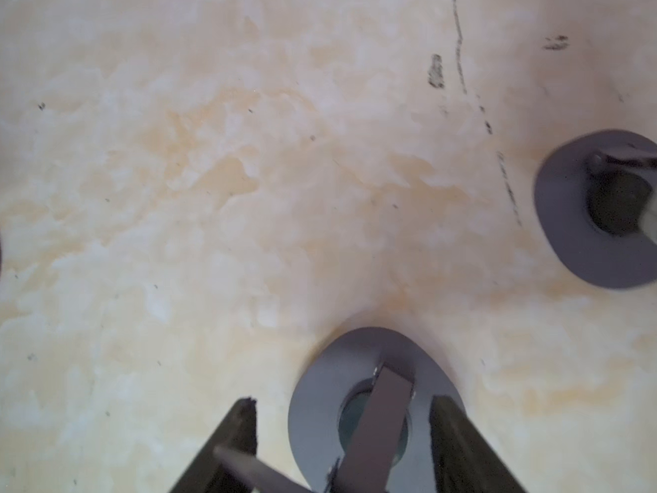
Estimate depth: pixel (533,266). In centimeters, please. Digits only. 17.9
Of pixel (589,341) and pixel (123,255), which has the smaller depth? pixel (589,341)
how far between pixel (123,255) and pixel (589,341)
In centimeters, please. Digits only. 26.6
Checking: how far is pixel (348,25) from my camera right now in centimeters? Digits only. 21.8
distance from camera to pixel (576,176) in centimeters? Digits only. 18.3
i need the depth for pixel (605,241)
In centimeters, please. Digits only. 17.6
